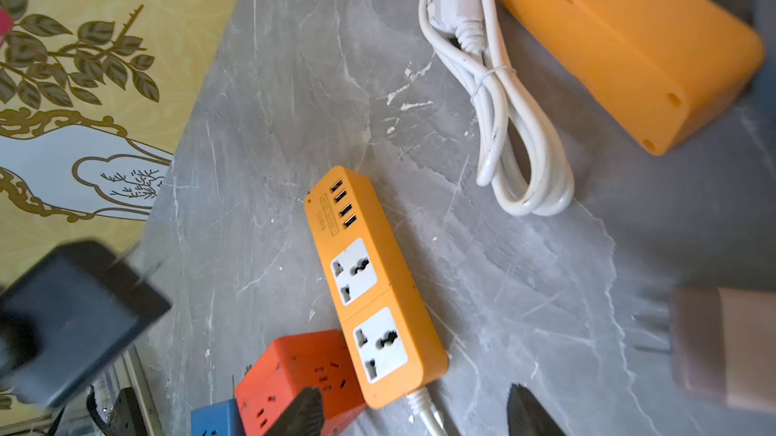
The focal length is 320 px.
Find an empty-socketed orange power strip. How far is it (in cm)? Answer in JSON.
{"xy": [396, 350], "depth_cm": 19.2}
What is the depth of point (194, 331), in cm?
37.7
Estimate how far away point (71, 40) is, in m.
0.389
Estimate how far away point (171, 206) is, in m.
0.460
